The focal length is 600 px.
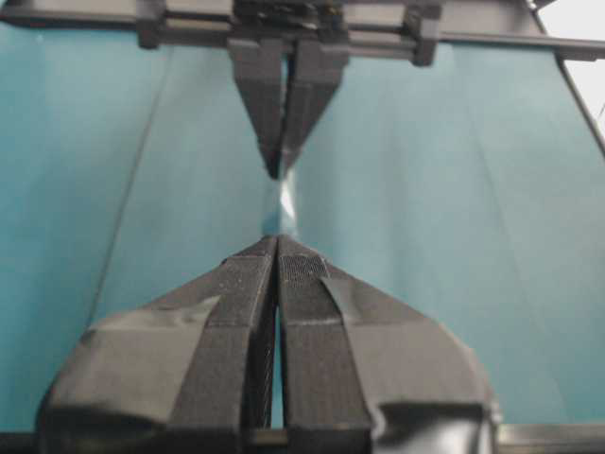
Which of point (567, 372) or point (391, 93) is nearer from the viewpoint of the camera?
point (567, 372)

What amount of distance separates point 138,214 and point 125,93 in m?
0.18

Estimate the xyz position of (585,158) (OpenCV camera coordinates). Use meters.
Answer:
(0.282, -0.062, 0.572)

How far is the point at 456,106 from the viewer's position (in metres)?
0.62

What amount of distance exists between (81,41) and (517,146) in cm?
49.3

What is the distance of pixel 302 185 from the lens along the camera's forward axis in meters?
0.53

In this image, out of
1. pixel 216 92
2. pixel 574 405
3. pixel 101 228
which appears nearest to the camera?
pixel 574 405

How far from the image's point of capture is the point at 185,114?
23.45 inches

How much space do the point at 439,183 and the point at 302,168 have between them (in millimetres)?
122

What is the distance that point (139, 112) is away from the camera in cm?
59.7

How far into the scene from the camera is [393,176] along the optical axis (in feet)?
1.77

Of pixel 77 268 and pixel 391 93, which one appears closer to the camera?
pixel 77 268

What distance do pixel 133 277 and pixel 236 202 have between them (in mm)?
111

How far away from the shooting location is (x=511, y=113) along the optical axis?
62.0 cm

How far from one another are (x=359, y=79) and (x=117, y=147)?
0.880 ft

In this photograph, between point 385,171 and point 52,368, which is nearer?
point 52,368

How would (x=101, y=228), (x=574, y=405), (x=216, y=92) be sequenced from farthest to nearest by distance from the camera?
(x=216, y=92)
(x=101, y=228)
(x=574, y=405)

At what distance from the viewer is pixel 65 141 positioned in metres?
0.56

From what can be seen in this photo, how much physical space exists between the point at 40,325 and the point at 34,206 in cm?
12.5

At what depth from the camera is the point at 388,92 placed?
63.8 centimetres

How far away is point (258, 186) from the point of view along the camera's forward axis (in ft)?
1.72

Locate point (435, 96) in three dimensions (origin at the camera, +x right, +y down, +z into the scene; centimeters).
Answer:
(15.3, -13.4, 63.5)

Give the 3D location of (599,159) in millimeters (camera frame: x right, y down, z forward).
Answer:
(295, -61, 572)
